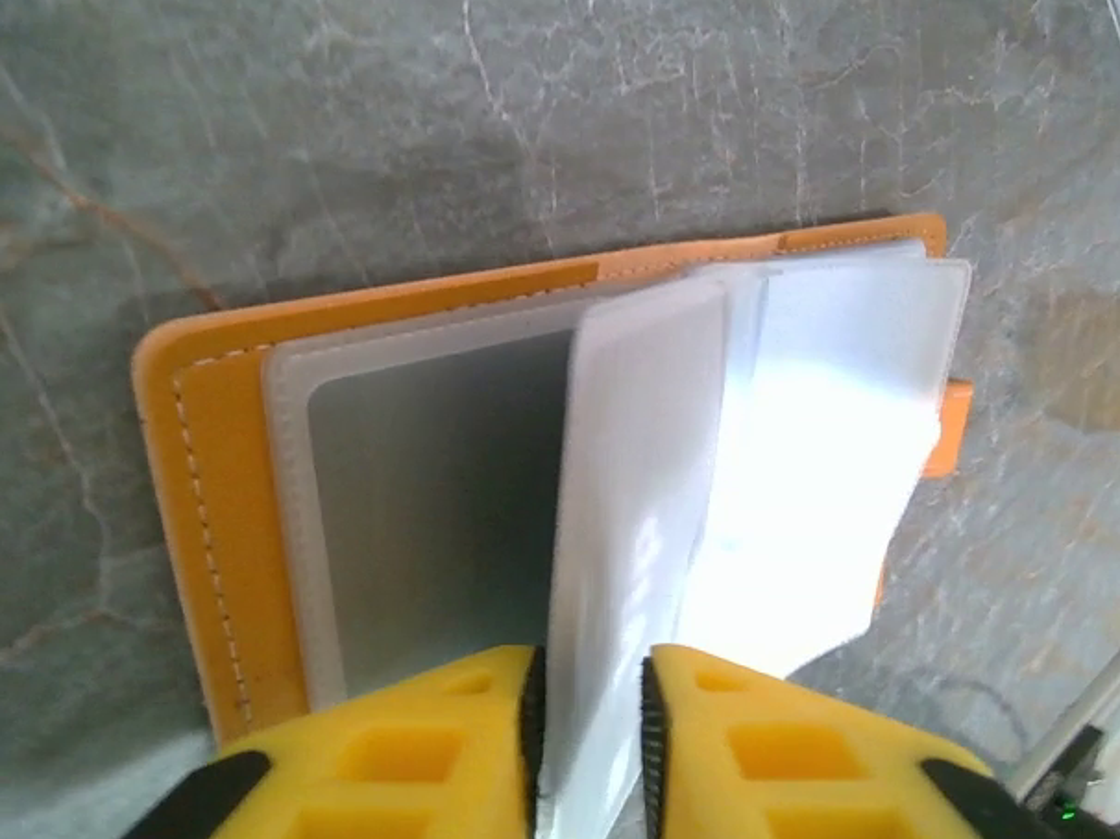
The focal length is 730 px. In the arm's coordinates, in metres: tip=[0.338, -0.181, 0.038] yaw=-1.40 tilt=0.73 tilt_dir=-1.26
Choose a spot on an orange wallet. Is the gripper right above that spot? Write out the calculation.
Orange wallet: pixel (198, 364)
Going straight down, the gripper lands at: (515, 618)
Gap right in the image ≈ -0.032 m
Gap up in the image ≈ 0.044 m
Image right, in the arm's axes = (cos(yaw), sin(yaw)) = (cos(-1.40), sin(-1.40)) = (0.170, -0.985)
Image up, in the arm's axes = (-sin(yaw), cos(yaw)) = (0.985, 0.170)
Move = gap right · image right + gap up · image up = -0.032 · (0.170, -0.985) + 0.044 · (0.985, 0.170) = (0.038, 0.039) m
Target = tip + move = (0.338, -0.181) + (0.038, 0.039) = (0.376, -0.142) m
Distance to move = √(0.038² + 0.039²) = 0.054 m
Lined up (within 0.02 m)? 0.054 ≥ 0.02, so no
